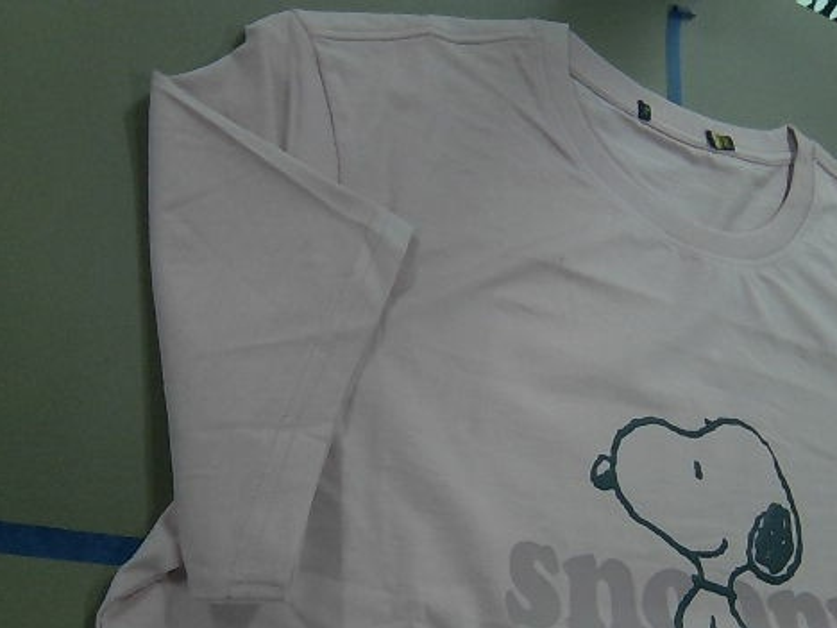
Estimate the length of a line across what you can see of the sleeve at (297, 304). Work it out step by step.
True size: about 9.2 cm
Endpoints: (156, 314), (385, 299)
Size in the image = sqrt((385 - 156)^2 + (314 - 299)^2) = 229 px
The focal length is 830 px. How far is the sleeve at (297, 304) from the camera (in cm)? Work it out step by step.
Depth = focal length * true size / size in the image = 830 * 9.2 / 229 = 33.3 cm
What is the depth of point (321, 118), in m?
0.359
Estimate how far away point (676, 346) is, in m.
0.408
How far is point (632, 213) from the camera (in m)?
0.421
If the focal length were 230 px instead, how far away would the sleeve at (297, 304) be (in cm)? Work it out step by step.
Depth = focal length * true size / size in the image = 230 * 9.2 / 229 = 9.2 cm
